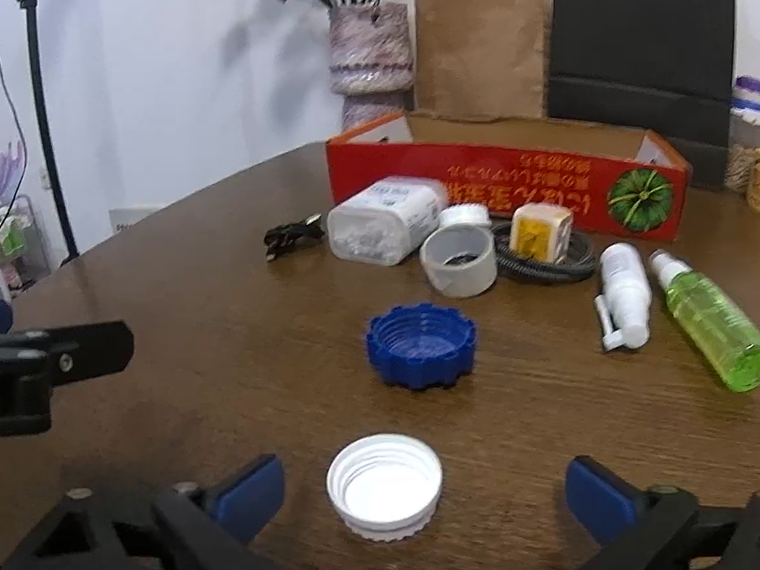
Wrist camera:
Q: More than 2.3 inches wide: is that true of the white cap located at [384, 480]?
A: nope
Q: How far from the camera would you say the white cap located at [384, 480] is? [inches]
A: 6.9
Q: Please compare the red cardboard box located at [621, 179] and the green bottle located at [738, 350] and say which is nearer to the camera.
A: green bottle
